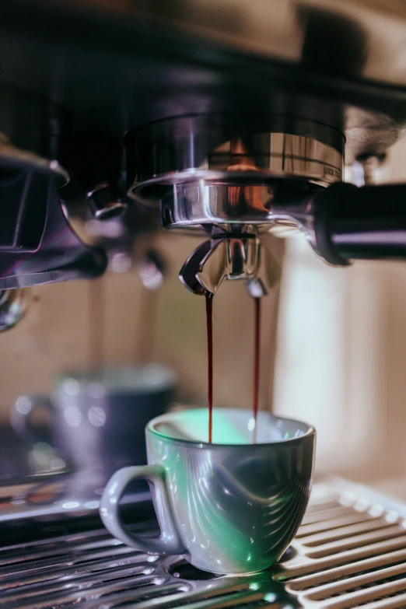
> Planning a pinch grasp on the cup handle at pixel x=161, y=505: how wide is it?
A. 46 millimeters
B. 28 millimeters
B. 28 millimeters
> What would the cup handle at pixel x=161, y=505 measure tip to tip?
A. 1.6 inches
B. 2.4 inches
A. 1.6 inches
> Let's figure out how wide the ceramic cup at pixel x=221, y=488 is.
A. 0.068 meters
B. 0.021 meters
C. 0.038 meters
A. 0.068 meters
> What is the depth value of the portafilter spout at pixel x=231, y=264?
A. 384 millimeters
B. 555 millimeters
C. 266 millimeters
A. 384 millimeters
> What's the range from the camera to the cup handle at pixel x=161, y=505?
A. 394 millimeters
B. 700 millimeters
A. 394 millimeters
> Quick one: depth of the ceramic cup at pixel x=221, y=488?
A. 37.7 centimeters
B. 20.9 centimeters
A. 37.7 centimeters
